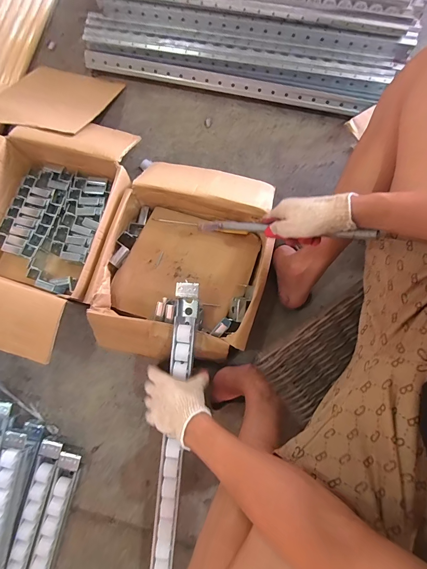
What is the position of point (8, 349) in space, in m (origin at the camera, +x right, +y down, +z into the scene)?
(-0.418, 0.132, 0.618)

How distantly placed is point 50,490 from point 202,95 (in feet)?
3.384

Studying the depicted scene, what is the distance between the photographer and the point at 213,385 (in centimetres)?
63.8

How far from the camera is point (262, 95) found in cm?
81.7

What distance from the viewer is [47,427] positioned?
684 mm

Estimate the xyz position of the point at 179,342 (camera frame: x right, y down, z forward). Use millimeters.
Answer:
(-65, 113, 587)

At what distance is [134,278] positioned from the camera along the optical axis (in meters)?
0.690

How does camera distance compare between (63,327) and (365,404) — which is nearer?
(365,404)

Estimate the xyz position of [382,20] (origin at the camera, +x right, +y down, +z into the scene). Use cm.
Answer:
(39.9, -62.5, 71.7)

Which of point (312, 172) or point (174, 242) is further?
point (312, 172)

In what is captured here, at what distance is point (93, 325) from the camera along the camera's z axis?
0.642m

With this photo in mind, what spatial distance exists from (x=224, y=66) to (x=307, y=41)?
0.218m

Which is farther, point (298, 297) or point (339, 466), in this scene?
point (298, 297)

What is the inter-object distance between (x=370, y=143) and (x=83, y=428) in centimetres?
81.4

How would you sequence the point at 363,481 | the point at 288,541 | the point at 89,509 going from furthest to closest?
the point at 89,509 → the point at 363,481 → the point at 288,541

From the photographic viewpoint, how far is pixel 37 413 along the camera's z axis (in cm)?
69.2

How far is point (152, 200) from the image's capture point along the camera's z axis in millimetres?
708

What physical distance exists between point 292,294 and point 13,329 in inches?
23.05

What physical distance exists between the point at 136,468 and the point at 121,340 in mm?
286

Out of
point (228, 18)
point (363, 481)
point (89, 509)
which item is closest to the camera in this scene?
point (363, 481)

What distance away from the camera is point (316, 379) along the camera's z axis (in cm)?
51.0

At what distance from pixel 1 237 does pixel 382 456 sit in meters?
0.892

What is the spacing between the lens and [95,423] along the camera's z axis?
0.691m
